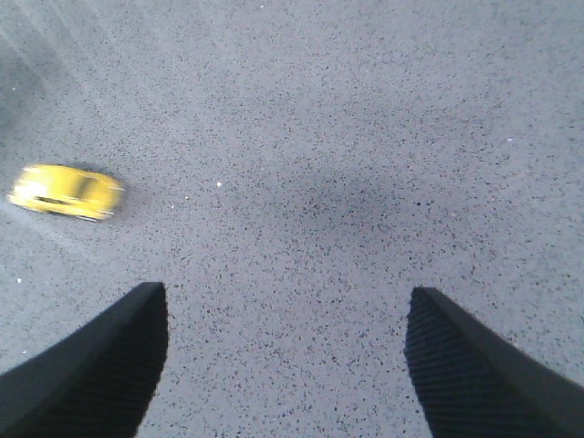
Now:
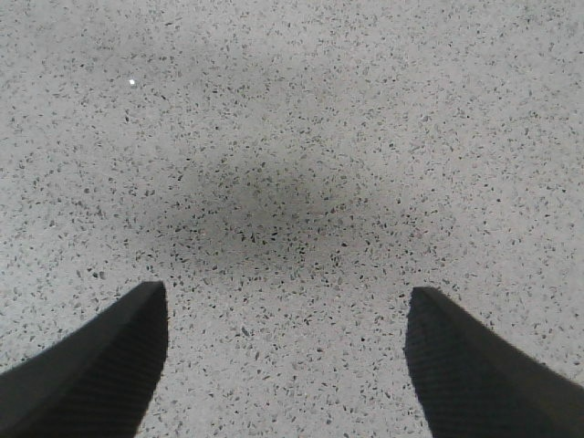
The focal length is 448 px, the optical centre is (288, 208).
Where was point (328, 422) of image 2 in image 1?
out of view
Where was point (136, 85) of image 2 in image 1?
hidden
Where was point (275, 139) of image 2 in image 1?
[246, 352]
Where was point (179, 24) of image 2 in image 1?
[189, 260]
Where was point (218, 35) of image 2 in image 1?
[214, 267]
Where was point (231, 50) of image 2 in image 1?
[222, 279]
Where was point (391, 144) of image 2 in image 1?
[332, 358]
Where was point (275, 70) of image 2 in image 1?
[251, 295]
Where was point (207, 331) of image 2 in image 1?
out of view
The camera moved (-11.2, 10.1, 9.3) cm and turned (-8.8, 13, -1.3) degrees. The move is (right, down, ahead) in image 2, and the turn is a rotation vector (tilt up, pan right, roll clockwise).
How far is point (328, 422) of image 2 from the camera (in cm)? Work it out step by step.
Match in image 1: out of view, so can't triangulate
Depth by eye ≈ 22.8 cm
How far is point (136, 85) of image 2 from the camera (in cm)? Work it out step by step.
Match in image 1: hidden, so can't triangulate
Depth by eye ≈ 27.6 cm
